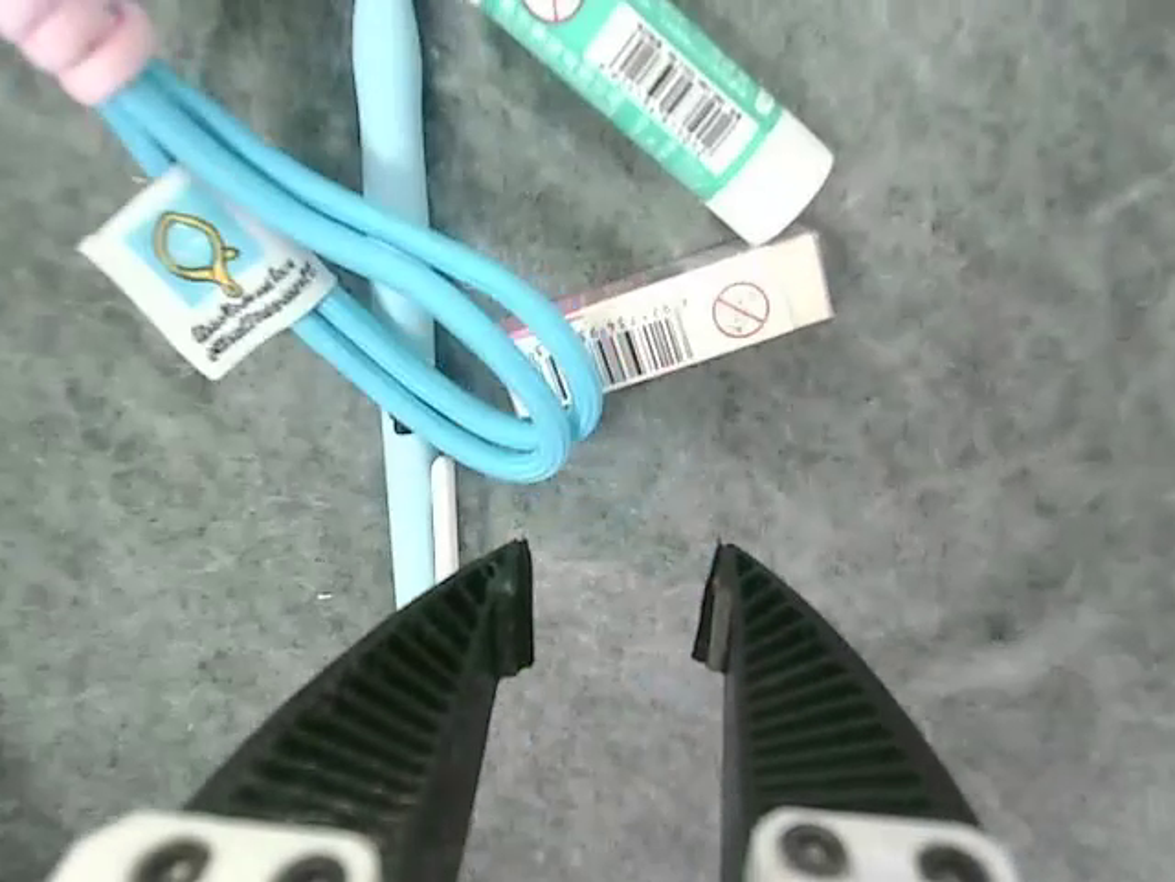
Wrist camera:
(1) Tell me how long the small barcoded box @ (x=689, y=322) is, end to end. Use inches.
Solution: 1.7 in
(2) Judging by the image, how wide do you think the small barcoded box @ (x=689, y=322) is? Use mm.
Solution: 17 mm
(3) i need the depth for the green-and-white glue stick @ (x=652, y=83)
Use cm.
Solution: 12.9 cm
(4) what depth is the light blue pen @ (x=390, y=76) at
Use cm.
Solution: 13.6 cm
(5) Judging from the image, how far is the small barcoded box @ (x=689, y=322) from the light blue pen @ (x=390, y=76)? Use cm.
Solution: 6.4 cm
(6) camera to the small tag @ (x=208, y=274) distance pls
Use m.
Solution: 0.136 m
